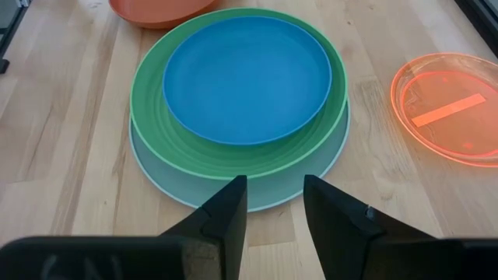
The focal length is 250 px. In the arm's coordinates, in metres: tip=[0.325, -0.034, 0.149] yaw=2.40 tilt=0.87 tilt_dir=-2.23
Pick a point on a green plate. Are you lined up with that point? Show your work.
Green plate: pixel (210, 159)
Where the gripper would land if it went straight down: (276, 238)
Error right in the picture ≈ -0.067 m
Error up in the picture ≈ 0.079 m
Picture right, in the arm's axes = (cos(yaw), sin(yaw)) = (cos(2.40), sin(2.40)) = (-0.737, 0.675)
Picture up, in the arm's axes = (-sin(yaw), cos(yaw)) = (-0.675, -0.737)
Move = error right × picture right + error up × picture up = -0.067 × (-0.737, 0.675) + 0.079 × (-0.675, -0.737) = (-0.004, -0.103) m
Goal = tip + move = (0.325, -0.034) + (-0.004, -0.103) = (0.321, -0.137) m
Length of the move = √((-0.004)² + (-0.103)²) = 0.103 m
Lined up (within 0.02 m)? 0.103 ≥ 0.02, so no
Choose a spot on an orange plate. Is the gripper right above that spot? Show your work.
Orange plate: pixel (445, 84)
Where the gripper would land if it went straight down: (276, 238)
Error right in the picture ≈ 0.222 m
Error up in the picture ≈ 0.180 m
Picture right, in the arm's axes = (cos(yaw), sin(yaw)) = (cos(2.40), sin(2.40)) = (-0.737, 0.675)
Picture up, in the arm's axes = (-sin(yaw), cos(yaw)) = (-0.675, -0.737)
Move = error right × picture right + error up × picture up = 0.222 × (-0.737, 0.675) + 0.180 × (-0.675, -0.737) = (-0.285, 0.017) m
Goal = tip + move = (0.325, -0.034) + (-0.285, 0.017) = (0.040, -0.017) m
Length of the move = √((-0.285)² + 0.017²) = 0.286 m
Lined up (within 0.02 m)? 0.286 ≥ 0.02, so no
